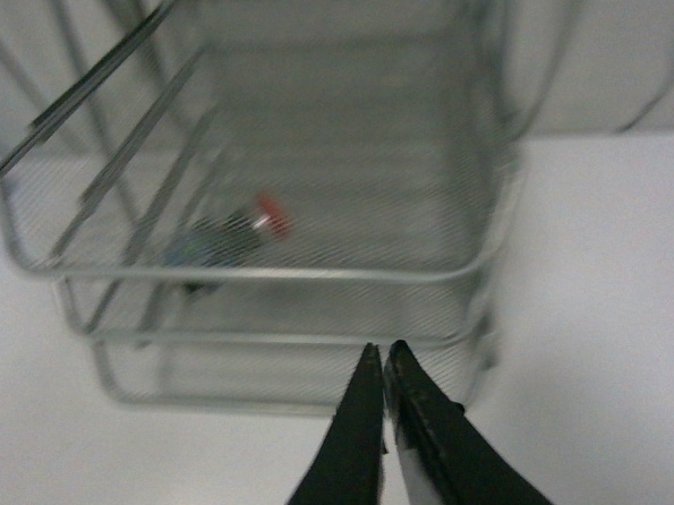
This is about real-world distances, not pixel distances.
Between pixel (x=73, y=386) and pixel (x=20, y=86), what's the distance? Tell me briefly. Answer: The distance is about 0.353 m.
Give me the range from the camera to pixel (x=20, y=86). Tell me briefly. Answer: Roughly 0.487 m from the viewpoint.
Tell me how far it is between pixel (x=172, y=322) and pixel (x=472, y=410). Tell me briefly. Answer: roughly 0.241 m
Pixel (x=472, y=410) vs pixel (x=372, y=477), which is nearer the lens? Tell me briefly. Answer: Pretty sure it's pixel (x=372, y=477).
Does pixel (x=648, y=32) appear closer to the camera than pixel (x=73, y=386) in this picture? Answer: No.
Is pixel (x=172, y=322) located more distant from the camera compared to pixel (x=630, y=425)? Answer: Yes.
